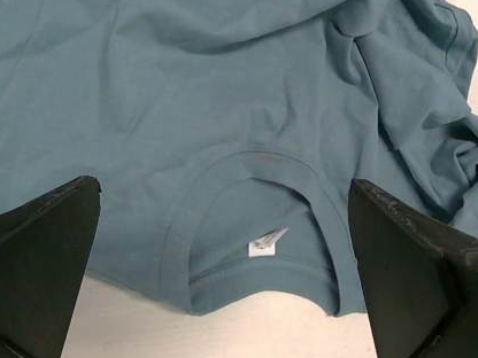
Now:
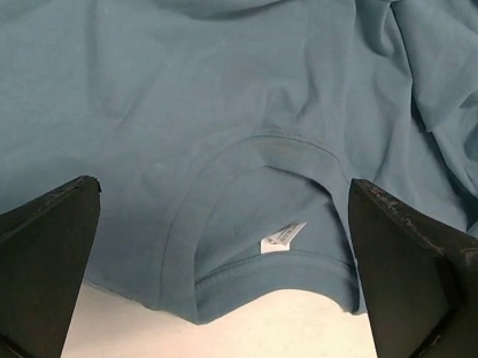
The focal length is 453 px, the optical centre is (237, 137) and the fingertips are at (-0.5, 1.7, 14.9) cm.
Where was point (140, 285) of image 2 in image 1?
[141, 278]
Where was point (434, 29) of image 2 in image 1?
[393, 60]
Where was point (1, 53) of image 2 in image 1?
[31, 79]
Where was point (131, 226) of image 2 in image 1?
[134, 227]
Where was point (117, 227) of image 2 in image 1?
[122, 227]
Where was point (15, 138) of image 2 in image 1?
[39, 149]
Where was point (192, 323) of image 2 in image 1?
[186, 313]
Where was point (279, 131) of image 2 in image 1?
[262, 146]
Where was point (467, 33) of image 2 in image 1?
[422, 64]
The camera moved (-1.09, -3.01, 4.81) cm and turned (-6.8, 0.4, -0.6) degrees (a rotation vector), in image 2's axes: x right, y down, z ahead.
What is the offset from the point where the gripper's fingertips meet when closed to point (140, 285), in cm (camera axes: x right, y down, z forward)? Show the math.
Same point in image 1: (141, 278)
Lens distortion: small
With the camera's turn undone = (141, 278) rotated by (6.8, -0.4, 0.6) degrees = (139, 220)
Parallax in y = 220 − 285 = -65 px
Pixels from centre = 220 − 137 = 83 px
Depth = (focal length × move down − pixels from centre × move ahead) / parallax = (453 × (-3.01) − 83 × 4.81) / (-65) = (-1363.53 − 399.23) / (-65) = -1762.76 / (-65) = 27.1 cm
Right of the camera = (x − centre x) × depth / focal length = (140 − 237) × 27.1 / 453 = -5.8 cm
Down from the camera = (y − centre y) × depth / focal length = (285 − 137) × 27.1 / 453 = 8.9 cm
Offset = (right, down, depth) − fingertips = (-5.8, 8.9, 27.1) − (-0.5, 1.7, 14.9) = (-5.3, 7.2, 12.2) cm
Between the fingers? no
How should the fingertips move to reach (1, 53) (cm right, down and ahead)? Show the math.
Same point in image 1: (31, 79)
Lens distortion: small
With the camera's turn undone = (31, 79) rotated by (6.8, -0.4, 0.6) degrees = (23, 21)
Parallax in y = 21 − 53 = -32 px
Pixels from centre = 21 − 137 = -116 px
Depth = (focal length × move down − pixels from centre × move ahead) / parallax = (453 × (-3.01) − (-116) × 4.81) / (-32) = (-1363.53 − (-557.96)) / (-32) = -805.57 / (-32) = 25.2 cm
Right of the camera = (x − centre x) × depth / focal length = (1 − 237) × 25.2 / 453 = -13.1 cm
Down from the camera = (y − centre y) × depth / focal length = (53 − 137) × 25.2 / 453 = -4.7 cm
Offset = (right, down, depth) − fingertips = (-13.1, -4.7, 25.2) − (-0.5, 1.7, 14.9) = (-12.6, -6.4, 10.3) cm
Between the fingers? no
